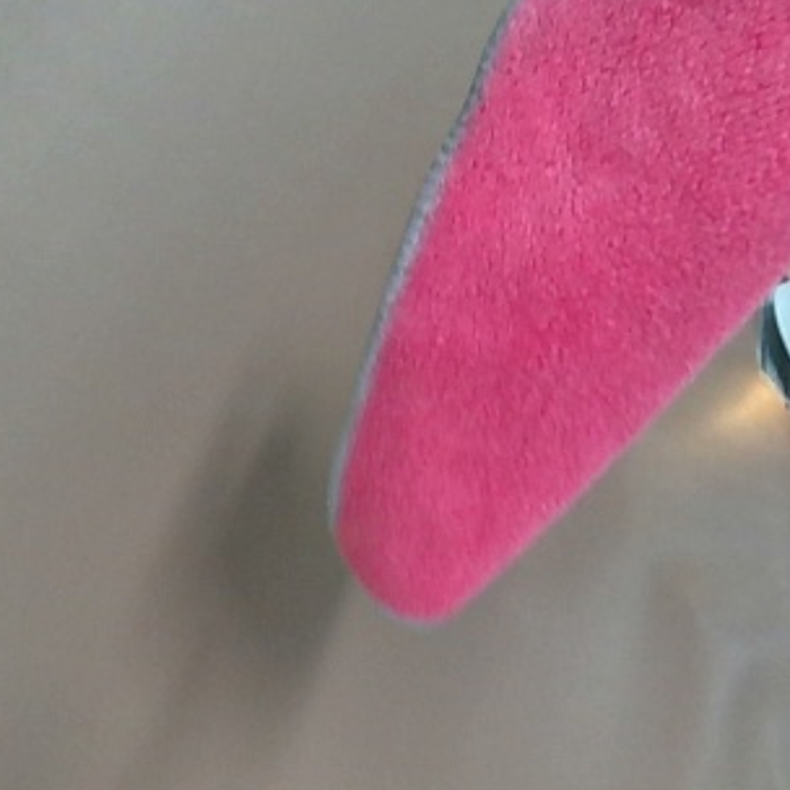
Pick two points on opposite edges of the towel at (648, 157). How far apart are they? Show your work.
Real span: about 8.4 cm
Opposite edges: (505, 27), (780, 277)
Span in the image = sqrt((780 - 505)^2 + (277 - 27)^2) = 372 px
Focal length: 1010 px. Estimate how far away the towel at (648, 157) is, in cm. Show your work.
Depth = focal length * real span / span in the image = 1010 * 8.4 / 372 = 22.8 cm
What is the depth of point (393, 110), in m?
0.70
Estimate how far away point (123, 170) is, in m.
0.51
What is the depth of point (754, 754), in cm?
69.4
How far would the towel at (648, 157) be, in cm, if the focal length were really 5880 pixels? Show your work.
Depth = focal length * real span / span in the image = 5880 * 8.4 / 372 = 132.8 cm
